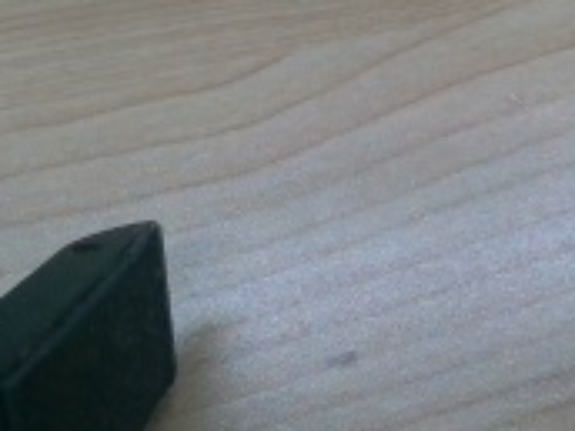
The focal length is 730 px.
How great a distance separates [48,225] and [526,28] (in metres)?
0.09

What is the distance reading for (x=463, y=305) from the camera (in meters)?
0.11

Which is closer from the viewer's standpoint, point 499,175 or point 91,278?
point 91,278

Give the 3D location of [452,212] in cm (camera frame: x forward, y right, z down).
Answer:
(11.4, 2.7, -0.1)

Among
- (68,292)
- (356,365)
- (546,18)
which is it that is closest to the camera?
(68,292)

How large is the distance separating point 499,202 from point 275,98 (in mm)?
43

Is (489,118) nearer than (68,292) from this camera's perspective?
No

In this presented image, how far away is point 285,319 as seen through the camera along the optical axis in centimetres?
11.0

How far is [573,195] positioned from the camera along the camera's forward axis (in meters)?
0.11

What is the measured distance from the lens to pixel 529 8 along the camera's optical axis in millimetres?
132

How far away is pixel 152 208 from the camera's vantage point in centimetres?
12.1

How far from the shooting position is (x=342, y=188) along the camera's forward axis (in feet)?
0.39

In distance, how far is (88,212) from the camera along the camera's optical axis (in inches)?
4.81

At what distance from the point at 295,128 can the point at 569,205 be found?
4.7cm

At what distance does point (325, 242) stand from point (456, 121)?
0.03 metres

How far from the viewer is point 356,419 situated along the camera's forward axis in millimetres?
102

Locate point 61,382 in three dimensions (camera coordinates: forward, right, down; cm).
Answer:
(7.1, -2.1, 1.6)

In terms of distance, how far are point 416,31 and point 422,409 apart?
69mm

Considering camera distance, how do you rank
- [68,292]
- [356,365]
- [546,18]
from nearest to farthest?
1. [68,292]
2. [356,365]
3. [546,18]

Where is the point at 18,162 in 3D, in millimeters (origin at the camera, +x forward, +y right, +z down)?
(128, -44, -9)

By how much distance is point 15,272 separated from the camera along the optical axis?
0.12 m

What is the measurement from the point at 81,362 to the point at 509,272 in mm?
64

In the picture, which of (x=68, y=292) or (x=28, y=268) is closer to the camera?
(x=68, y=292)
